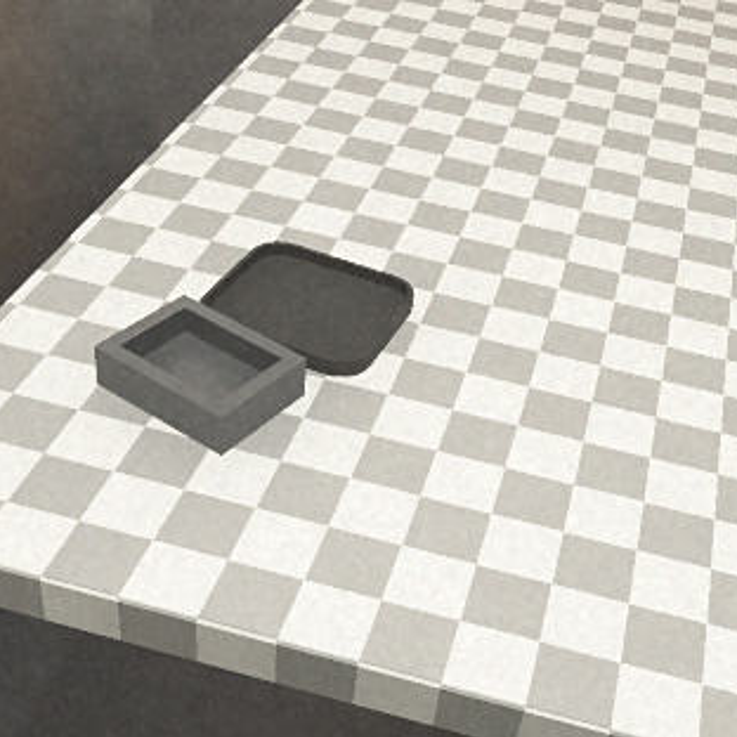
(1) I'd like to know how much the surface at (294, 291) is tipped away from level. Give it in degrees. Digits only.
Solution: 0
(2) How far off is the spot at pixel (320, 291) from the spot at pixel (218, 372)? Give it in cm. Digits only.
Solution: 10.6
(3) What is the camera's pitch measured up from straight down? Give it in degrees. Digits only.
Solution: 53
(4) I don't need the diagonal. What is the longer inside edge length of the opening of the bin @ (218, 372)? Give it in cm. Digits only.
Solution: 6.8
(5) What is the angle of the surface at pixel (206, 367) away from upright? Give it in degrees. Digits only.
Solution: 90
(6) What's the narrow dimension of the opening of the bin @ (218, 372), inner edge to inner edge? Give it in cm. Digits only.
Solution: 4.8
